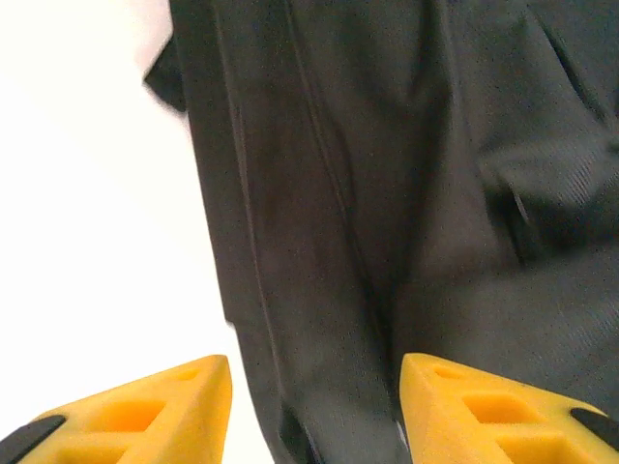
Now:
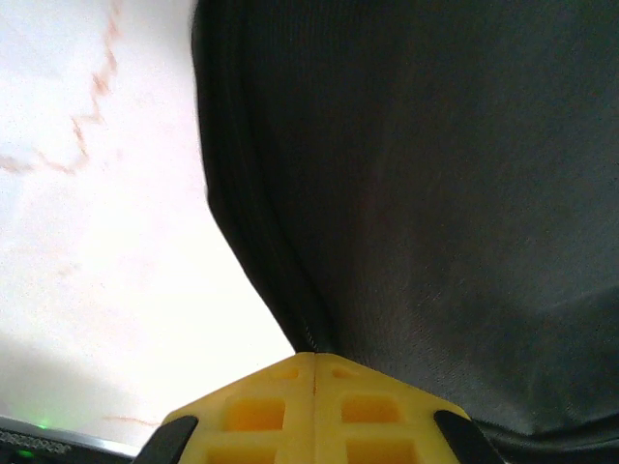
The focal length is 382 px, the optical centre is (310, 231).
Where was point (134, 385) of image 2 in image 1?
out of view
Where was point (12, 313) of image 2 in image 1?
out of view
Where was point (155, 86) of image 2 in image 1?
out of view
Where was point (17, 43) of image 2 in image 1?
out of view
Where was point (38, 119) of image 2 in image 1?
out of view
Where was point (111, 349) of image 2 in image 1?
out of view
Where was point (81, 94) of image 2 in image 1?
out of view
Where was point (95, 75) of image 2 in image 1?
out of view
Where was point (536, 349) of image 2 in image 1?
out of view
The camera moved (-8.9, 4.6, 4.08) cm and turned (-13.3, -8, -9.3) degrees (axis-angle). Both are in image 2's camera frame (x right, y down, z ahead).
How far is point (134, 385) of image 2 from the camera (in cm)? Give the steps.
Match in image 1: out of view, so can't triangulate
Depth by eye: about 22.3 cm
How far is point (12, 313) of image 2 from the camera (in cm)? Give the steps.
Match in image 1: out of view, so can't triangulate
Depth by eye: about 19.8 cm
